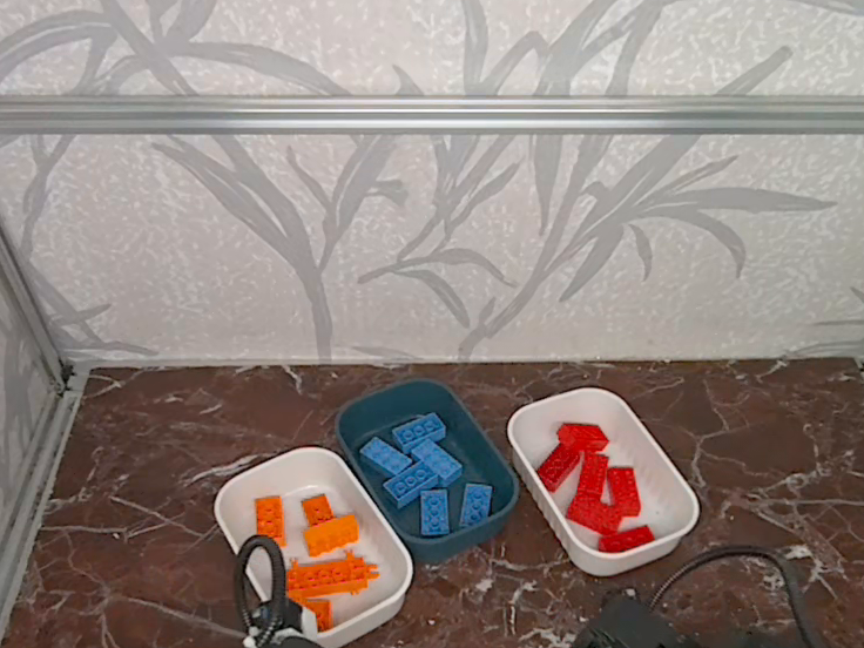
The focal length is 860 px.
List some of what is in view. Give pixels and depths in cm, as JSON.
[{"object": "red brick", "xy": [578, 445], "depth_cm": 110.2}, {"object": "red brick", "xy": [557, 466], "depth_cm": 108.3}, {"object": "orange brick", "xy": [325, 535], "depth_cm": 102.3}, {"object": "red brick", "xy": [625, 494], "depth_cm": 107.5}, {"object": "blue brick on side", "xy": [418, 431], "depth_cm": 112.5}, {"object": "blue brick", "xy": [385, 456], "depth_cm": 109.8}]
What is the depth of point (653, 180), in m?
1.059
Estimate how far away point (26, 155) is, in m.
1.013
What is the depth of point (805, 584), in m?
1.010
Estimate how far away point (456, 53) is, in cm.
93.5
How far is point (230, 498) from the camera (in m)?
1.020
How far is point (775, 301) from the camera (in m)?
1.199
